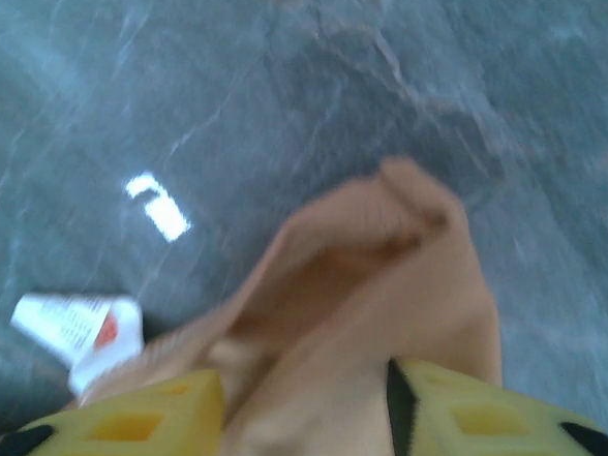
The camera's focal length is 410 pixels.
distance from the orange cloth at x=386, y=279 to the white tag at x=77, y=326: 3.5 inches
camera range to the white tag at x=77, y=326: 4.5 inches
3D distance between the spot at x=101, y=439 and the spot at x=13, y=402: 3.8 inches
